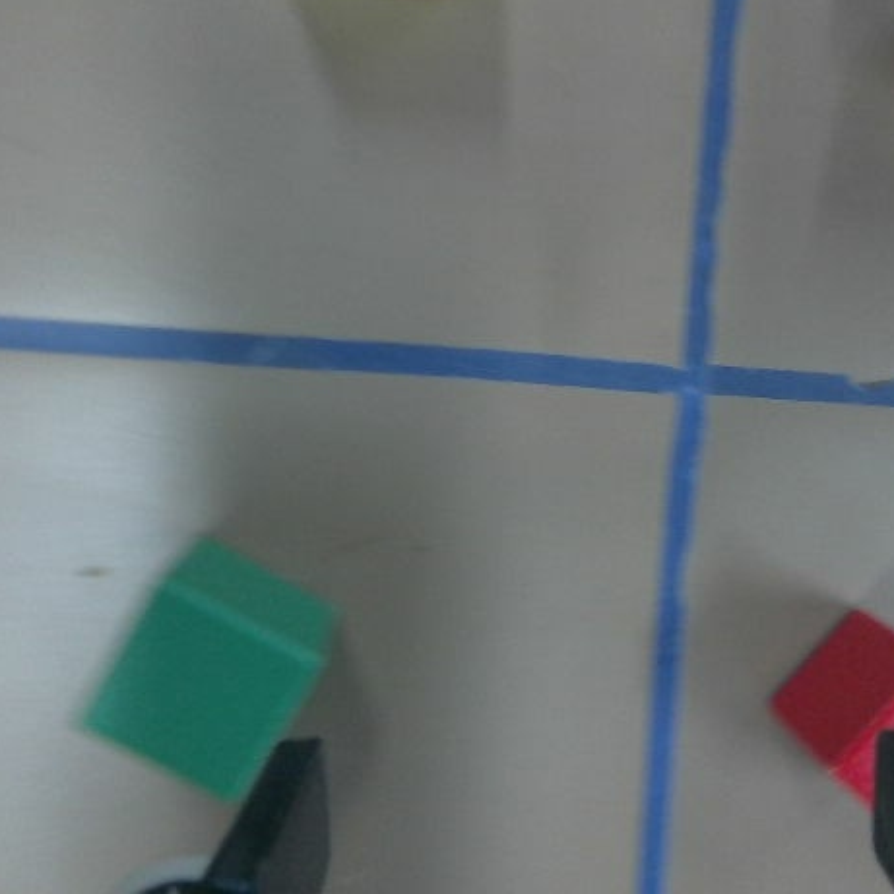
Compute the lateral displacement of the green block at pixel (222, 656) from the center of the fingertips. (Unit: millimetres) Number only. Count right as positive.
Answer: -95
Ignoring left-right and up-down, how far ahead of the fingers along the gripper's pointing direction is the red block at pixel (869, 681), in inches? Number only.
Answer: 5.0
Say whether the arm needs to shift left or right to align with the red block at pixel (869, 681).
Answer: right
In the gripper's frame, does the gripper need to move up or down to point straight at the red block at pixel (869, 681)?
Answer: down
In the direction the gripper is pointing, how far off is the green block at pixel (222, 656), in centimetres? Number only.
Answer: 8.4
